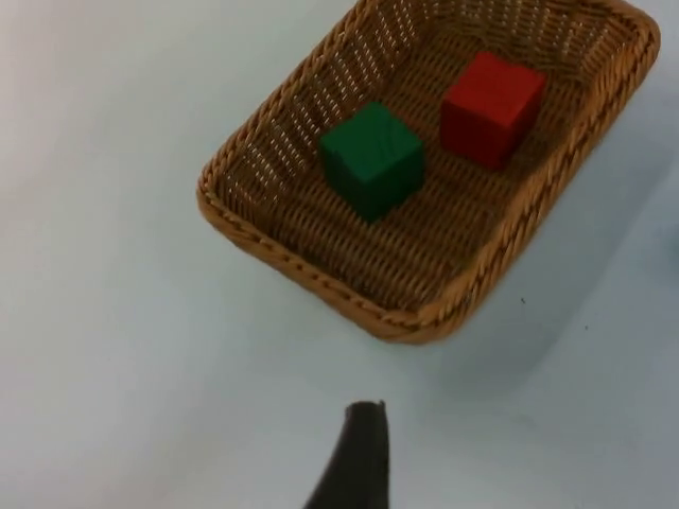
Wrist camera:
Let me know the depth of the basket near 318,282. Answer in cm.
Approx. 37.0 cm
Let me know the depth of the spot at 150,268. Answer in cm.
Approx. 46.2 cm
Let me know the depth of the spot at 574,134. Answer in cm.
Approx. 39.8 cm
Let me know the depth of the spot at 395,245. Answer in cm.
Approx. 43.6 cm
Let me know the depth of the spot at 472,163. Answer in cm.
Approx. 45.9 cm
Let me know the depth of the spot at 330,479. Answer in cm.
Approx. 8.9 cm
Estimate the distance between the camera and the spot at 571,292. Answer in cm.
Approx. 42.0 cm
